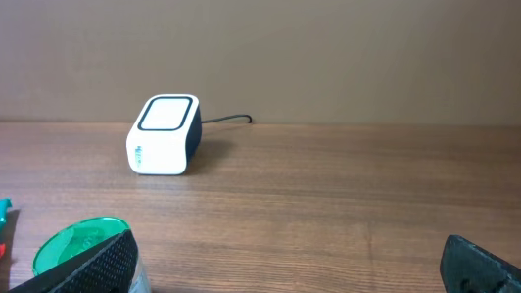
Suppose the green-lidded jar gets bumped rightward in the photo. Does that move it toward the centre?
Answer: yes
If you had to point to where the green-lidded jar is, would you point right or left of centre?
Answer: left
